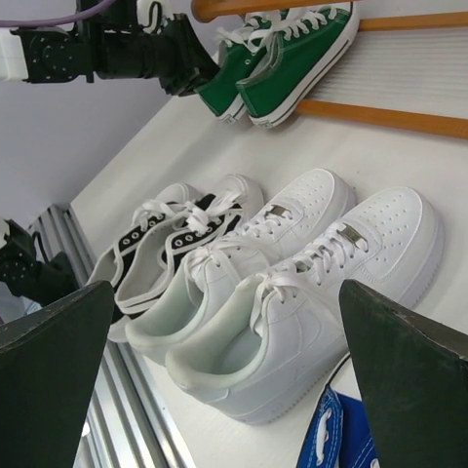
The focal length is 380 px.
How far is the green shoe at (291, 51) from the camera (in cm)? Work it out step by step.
Real size: about 10.0 cm
Opposite edges: (267, 30), (321, 77)
Apparent size = sqrt((321 - 267)^2 + (77 - 30)^2) = 72 px
Distance from the camera = focal length * real size / apparent size = 380 * 10.0 / 72 = 52.8 cm
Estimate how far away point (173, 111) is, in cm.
81.1
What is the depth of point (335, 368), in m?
0.326
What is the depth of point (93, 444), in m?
0.458
